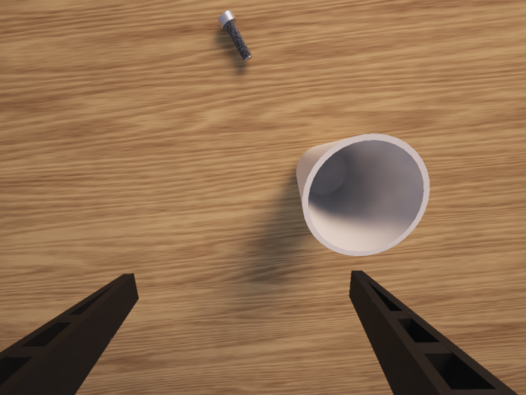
**Question:** distance from camera to the spot at column 421, row 74?
A: 19 centimeters
B: 10 centimeters
**Answer:** A

**Question:** distance from camera to the cup @ column 362, row 192?
A: 8 centimeters
B: 18 centimeters
**Answer:** B

**Question:** distance from camera to the spot at column 401, row 82?
A: 10 centimeters
B: 38 centimeters
C: 19 centimeters
D: 74 centimeters
**Answer:** C

**Question:** distance from camera to the bolt @ column 234, row 33?
A: 10 centimeters
B: 17 centimeters
C: 6 centimeters
D: 3 centimeters
**Answer:** B

**Question:** distance from camera to the spot at column 286, row 192?
A: 22 centimeters
B: 132 centimeters
C: 72 centimeters
D: 39 centimeters
**Answer:** A

**Question:** distance from camera to the spot at column 38, row 166?
A: 21 centimeters
B: 36 centimeters
**Answer:** A

